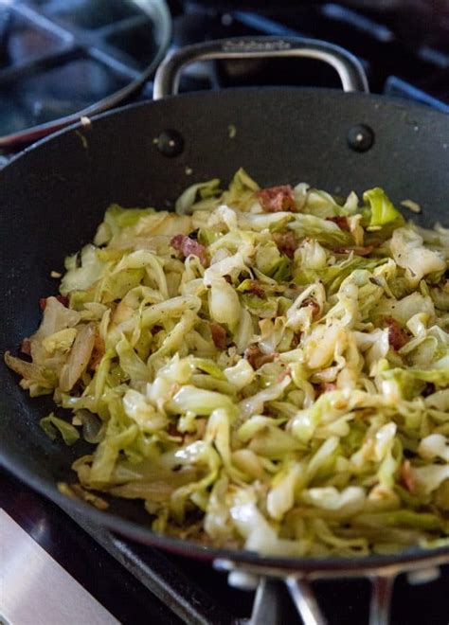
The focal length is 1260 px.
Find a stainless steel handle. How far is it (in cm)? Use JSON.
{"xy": [260, 50], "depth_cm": 72.9}
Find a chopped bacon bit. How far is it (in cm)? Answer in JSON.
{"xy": [277, 199], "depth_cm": 71.3}
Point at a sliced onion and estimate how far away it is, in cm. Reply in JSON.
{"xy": [78, 357], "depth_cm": 63.9}
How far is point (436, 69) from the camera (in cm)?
84.4
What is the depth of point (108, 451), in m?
0.59
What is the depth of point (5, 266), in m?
0.67
